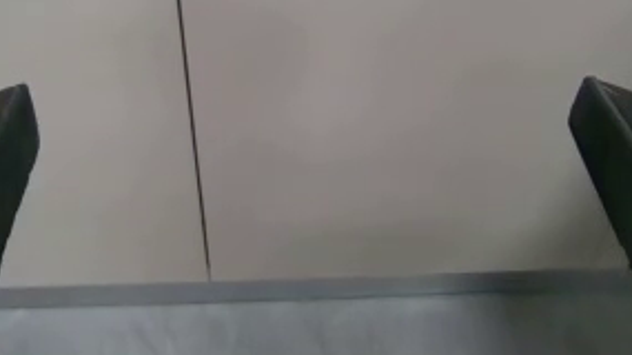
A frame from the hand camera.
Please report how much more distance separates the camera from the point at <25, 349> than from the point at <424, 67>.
It's 22.2 cm farther away.

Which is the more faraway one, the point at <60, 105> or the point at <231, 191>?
It would be the point at <231, 191>.

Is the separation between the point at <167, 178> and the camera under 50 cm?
No

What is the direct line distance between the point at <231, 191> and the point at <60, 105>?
Roughly 17.8 cm.

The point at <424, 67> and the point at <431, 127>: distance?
Approximately 6.7 cm.

